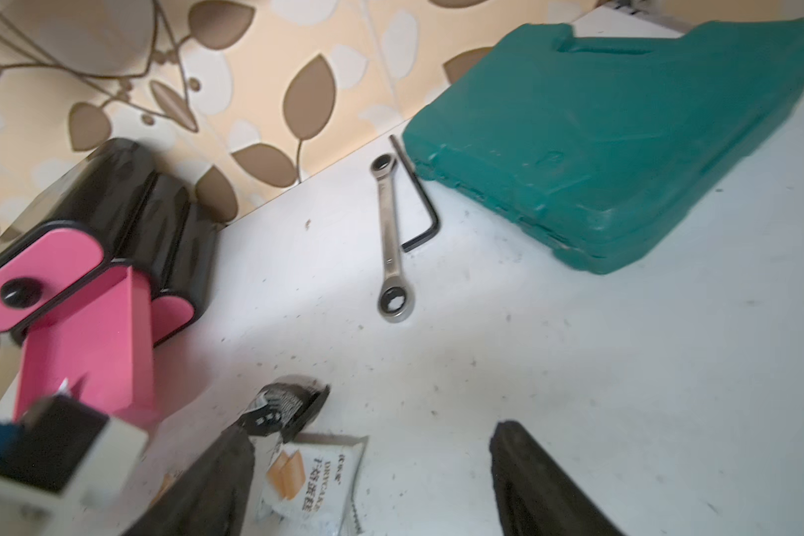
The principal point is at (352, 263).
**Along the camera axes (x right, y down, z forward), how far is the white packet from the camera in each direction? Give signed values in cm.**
-3.8, 14.7, 24.7

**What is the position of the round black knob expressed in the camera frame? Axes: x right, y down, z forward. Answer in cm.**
-35.8, 3.3, 34.7

